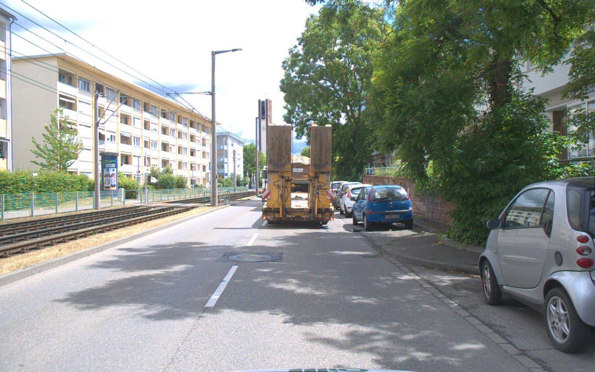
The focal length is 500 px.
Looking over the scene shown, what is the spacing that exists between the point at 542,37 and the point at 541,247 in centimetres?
260

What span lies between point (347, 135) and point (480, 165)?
100ft

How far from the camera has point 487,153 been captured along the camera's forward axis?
9286 mm

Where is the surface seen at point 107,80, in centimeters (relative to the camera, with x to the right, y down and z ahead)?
(-2491, -1246, 6383)

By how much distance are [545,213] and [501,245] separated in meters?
1.08

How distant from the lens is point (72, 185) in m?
40.6

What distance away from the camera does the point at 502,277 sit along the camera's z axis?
6.16m

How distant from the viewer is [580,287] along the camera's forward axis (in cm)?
445

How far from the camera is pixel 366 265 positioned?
965cm

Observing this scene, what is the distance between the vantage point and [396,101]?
10.0m

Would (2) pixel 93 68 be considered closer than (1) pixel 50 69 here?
No

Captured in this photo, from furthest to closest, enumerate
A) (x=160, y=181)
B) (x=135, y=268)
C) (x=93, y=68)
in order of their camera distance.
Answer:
(x=160, y=181) > (x=93, y=68) > (x=135, y=268)

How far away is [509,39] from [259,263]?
18.8 ft

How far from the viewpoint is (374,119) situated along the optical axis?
1095 centimetres

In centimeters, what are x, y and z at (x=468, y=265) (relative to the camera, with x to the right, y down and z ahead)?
(287, 136, 866)

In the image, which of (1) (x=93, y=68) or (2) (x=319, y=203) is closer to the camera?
(2) (x=319, y=203)

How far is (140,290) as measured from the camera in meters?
7.20

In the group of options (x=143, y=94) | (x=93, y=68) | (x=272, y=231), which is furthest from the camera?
(x=143, y=94)

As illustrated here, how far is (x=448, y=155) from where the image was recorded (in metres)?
9.30

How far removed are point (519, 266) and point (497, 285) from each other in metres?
0.60

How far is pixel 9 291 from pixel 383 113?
291 inches

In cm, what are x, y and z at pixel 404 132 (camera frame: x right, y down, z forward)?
(198, -93, 973)

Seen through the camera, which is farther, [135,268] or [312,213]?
[312,213]
